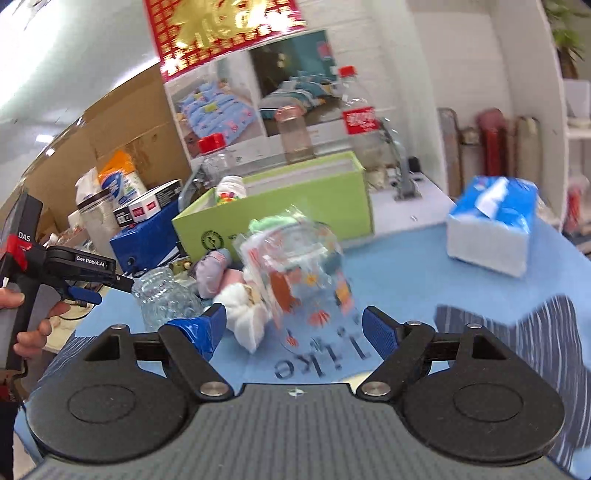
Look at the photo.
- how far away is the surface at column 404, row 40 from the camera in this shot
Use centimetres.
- approximately 35 cm
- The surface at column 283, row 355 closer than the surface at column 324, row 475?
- no
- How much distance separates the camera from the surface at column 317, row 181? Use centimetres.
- approximately 33 cm
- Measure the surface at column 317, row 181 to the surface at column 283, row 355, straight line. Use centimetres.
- approximately 20 cm
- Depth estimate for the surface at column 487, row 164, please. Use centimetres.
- approximately 53 cm
